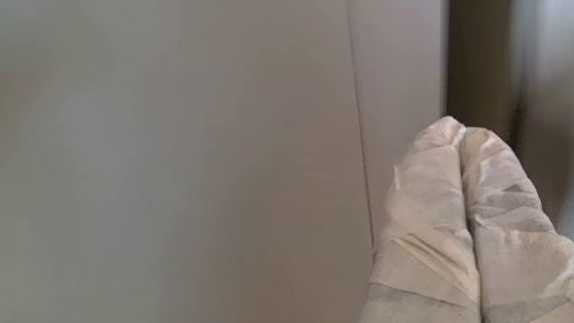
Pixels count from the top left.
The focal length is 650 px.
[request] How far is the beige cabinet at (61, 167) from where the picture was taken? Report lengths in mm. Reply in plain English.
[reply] In this image, the depth of the beige cabinet at (61, 167) is roughly 270 millimeters.
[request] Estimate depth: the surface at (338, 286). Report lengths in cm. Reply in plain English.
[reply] From the lens, the surface at (338, 286) is about 44.7 centimeters away.
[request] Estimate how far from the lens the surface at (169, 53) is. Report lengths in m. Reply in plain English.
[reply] Measured from the camera, the surface at (169, 53) is 0.269 meters away.
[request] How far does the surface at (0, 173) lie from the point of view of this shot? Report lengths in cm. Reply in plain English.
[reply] From where the picture was taken, the surface at (0, 173) is about 25.8 centimeters away.
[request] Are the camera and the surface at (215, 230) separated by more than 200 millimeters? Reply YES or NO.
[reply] YES
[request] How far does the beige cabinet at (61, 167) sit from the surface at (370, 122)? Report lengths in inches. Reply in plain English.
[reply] The distance of the surface at (370, 122) from the beige cabinet at (61, 167) is about 6.5 inches.
